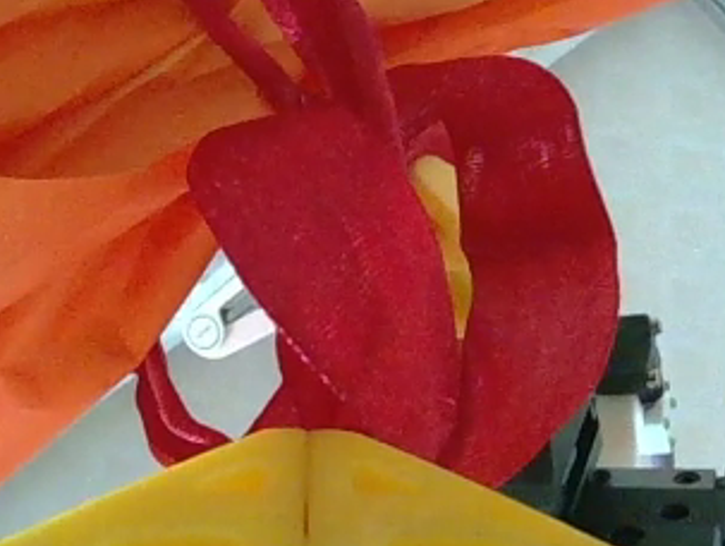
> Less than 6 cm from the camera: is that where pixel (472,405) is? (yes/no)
No
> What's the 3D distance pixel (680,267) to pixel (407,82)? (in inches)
Approximately 24.0 in
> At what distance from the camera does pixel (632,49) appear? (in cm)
Approximately 72.0 cm
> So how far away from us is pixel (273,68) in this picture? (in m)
Approximately 0.126 m
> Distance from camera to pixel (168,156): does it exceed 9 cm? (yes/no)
Yes
